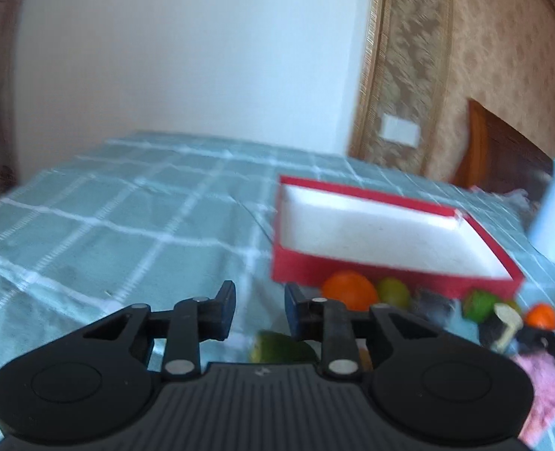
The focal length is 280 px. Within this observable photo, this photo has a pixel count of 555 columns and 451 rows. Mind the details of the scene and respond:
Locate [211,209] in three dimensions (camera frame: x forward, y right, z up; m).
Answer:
(0.326, -0.078, 0.019)

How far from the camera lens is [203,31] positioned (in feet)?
2.242

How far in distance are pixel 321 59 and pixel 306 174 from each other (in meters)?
0.552

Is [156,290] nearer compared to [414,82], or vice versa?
[156,290]

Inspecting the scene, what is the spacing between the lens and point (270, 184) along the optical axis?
0.432 m

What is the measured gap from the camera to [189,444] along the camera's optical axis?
3.7 cm

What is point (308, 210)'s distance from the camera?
0.364 metres

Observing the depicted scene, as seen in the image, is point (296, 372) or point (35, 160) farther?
point (35, 160)

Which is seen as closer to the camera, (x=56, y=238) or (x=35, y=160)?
(x=56, y=238)

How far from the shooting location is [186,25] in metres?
0.659

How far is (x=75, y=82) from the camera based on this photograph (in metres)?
0.636

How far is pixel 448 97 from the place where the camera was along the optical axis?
944mm

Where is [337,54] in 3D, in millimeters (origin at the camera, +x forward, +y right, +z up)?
(808, 211, 578)

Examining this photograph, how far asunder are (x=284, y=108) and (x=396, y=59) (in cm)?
43.9

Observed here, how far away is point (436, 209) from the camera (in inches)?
15.48

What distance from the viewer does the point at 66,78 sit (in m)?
0.618

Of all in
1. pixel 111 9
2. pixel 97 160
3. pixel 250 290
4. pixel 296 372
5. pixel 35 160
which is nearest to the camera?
pixel 296 372

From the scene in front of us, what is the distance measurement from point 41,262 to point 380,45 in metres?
1.001

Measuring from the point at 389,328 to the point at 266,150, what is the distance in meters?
0.591

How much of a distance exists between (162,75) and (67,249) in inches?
28.58

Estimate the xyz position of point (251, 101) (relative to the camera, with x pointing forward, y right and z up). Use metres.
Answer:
(0.827, -0.079, 0.396)

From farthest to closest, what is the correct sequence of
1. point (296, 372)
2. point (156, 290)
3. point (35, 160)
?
point (35, 160), point (156, 290), point (296, 372)

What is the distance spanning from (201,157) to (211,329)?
453 mm
